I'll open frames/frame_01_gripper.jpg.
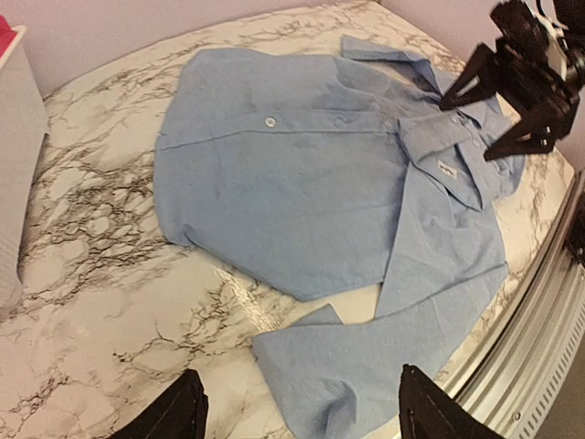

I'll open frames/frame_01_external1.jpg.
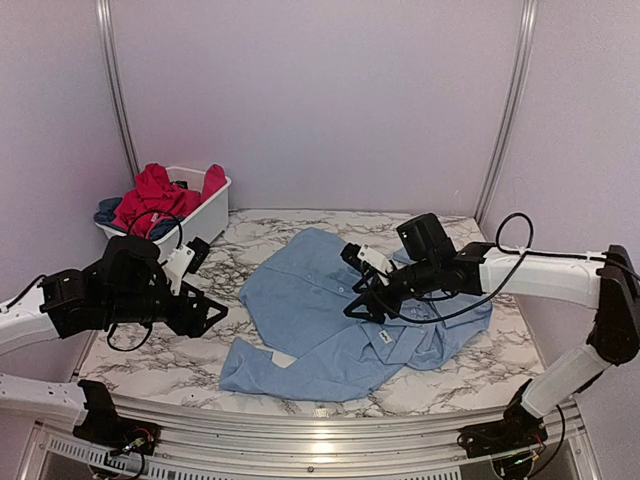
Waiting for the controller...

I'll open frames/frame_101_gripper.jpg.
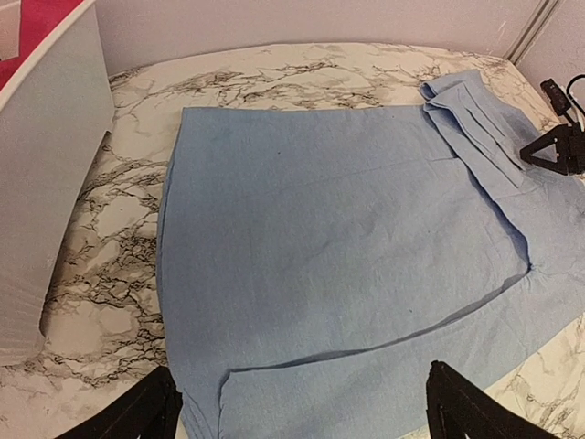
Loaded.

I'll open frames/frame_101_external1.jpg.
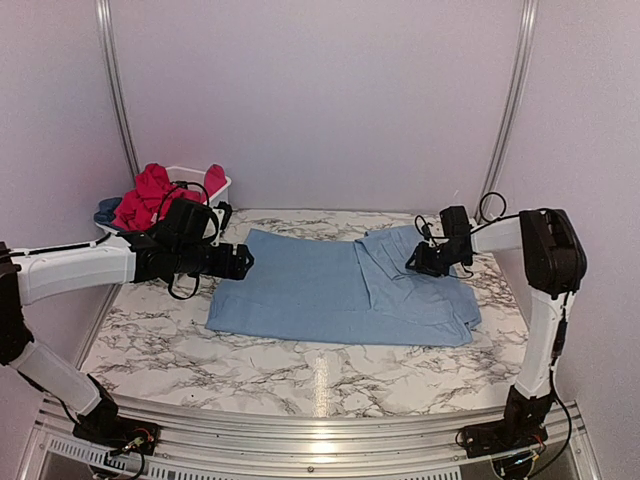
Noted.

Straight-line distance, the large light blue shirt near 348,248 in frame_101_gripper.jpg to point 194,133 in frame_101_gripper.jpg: 21 cm.
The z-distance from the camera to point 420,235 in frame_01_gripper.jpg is 34 cm.
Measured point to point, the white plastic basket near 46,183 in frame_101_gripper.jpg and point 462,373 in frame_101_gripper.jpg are 40 cm apart.
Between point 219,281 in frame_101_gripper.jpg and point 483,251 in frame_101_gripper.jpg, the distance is 28 cm.
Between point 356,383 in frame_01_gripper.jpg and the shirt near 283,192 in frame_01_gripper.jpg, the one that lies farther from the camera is the shirt near 283,192 in frame_01_gripper.jpg.
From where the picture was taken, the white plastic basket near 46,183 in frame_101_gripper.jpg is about 19 cm away.
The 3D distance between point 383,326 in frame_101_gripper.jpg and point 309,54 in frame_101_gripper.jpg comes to 39 cm.
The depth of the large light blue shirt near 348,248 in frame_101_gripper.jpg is 28 cm.
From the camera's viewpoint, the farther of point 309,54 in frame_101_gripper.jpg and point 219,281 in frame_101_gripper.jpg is point 309,54 in frame_101_gripper.jpg.
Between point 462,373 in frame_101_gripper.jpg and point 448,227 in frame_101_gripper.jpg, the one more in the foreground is point 462,373 in frame_101_gripper.jpg.
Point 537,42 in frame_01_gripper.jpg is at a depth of 14 cm.
